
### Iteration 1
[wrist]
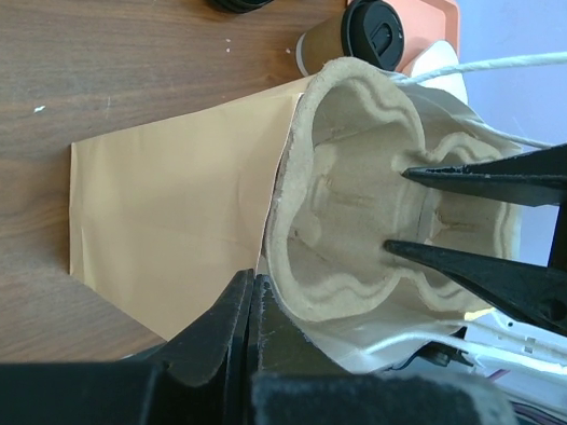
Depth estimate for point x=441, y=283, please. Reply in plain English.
The distance between the lens and point x=441, y=283 is 0.236 m.
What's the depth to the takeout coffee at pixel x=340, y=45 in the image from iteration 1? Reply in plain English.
The takeout coffee at pixel x=340, y=45 in the image from iteration 1 has a depth from the camera of 0.427 m.

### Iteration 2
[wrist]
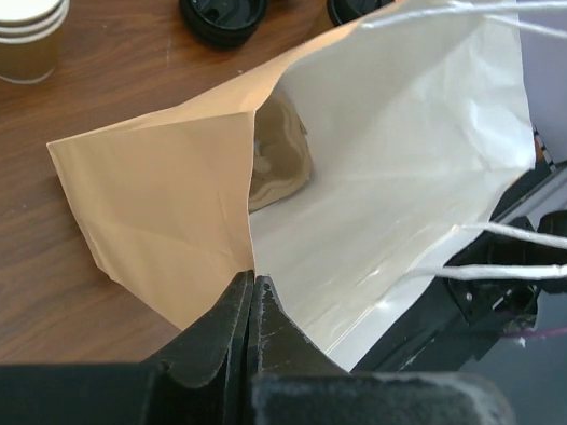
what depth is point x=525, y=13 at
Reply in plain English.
The camera sees point x=525, y=13 at a depth of 0.701 m.
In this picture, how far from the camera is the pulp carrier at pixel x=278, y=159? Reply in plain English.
The image puts the pulp carrier at pixel x=278, y=159 at a depth of 0.377 m.
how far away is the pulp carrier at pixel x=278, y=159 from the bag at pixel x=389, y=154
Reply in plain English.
Between the bag at pixel x=389, y=154 and the pulp carrier at pixel x=278, y=159, the distance is 0.102 m.
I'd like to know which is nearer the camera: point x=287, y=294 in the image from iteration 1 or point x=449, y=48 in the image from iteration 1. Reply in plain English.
Of point x=287, y=294 in the image from iteration 1 and point x=449, y=48 in the image from iteration 1, the one in front from the camera's view is point x=287, y=294 in the image from iteration 1.
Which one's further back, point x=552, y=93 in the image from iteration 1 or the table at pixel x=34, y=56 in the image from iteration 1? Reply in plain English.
Depth comparison of point x=552, y=93 in the image from iteration 1 and the table at pixel x=34, y=56 in the image from iteration 1: the farther is point x=552, y=93 in the image from iteration 1.

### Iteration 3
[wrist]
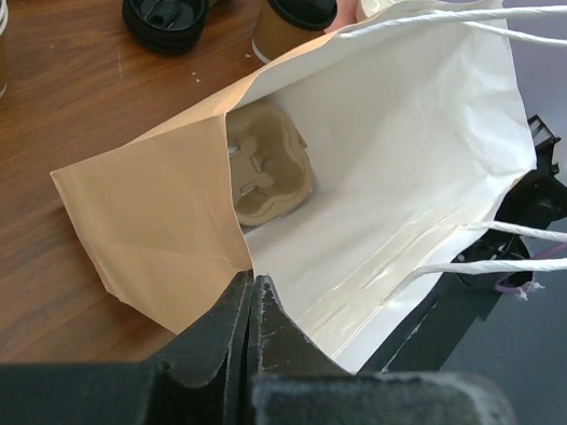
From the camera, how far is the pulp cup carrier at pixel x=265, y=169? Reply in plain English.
The camera is separated from the pulp cup carrier at pixel x=265, y=169 by 0.400 m.
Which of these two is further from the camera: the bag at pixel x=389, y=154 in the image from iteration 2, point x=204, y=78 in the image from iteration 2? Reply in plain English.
Depth comparison of the bag at pixel x=389, y=154 in the image from iteration 2 and point x=204, y=78 in the image from iteration 2: the farther is point x=204, y=78 in the image from iteration 2.
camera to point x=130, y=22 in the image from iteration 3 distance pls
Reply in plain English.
The distance between the lens and point x=130, y=22 in the image from iteration 3 is 0.447 m.
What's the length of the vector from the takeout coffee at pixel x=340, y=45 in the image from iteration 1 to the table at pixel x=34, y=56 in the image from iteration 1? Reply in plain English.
The segment joining the takeout coffee at pixel x=340, y=45 in the image from iteration 1 and the table at pixel x=34, y=56 in the image from iteration 1 has a length of 0.278 m.
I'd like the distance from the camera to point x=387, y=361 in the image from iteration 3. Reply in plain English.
The z-distance from the camera to point x=387, y=361 in the image from iteration 3 is 0.452 m.
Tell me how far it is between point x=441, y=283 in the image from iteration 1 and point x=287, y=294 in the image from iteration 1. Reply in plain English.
Point x=441, y=283 in the image from iteration 1 and point x=287, y=294 in the image from iteration 1 are 0.124 m apart.
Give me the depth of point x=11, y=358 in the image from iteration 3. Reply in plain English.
The image puts point x=11, y=358 in the image from iteration 3 at a depth of 0.324 m.
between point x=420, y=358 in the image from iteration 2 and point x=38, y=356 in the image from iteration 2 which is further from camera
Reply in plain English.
Out of point x=420, y=358 in the image from iteration 2 and point x=38, y=356 in the image from iteration 2, the one further from the camera is point x=420, y=358 in the image from iteration 2.
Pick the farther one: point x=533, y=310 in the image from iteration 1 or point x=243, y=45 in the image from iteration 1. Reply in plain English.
Measured from the camera, the farther of point x=533, y=310 in the image from iteration 1 and point x=243, y=45 in the image from iteration 1 is point x=243, y=45 in the image from iteration 1.
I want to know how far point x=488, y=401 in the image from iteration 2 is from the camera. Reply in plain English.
Point x=488, y=401 in the image from iteration 2 has a depth from the camera of 0.033 m.
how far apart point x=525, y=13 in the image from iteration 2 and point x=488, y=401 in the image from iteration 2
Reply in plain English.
Point x=525, y=13 in the image from iteration 2 and point x=488, y=401 in the image from iteration 2 sit about 0.849 m from each other.
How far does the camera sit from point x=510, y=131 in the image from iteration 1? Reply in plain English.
The distance between the lens and point x=510, y=131 in the image from iteration 1 is 0.732 m.
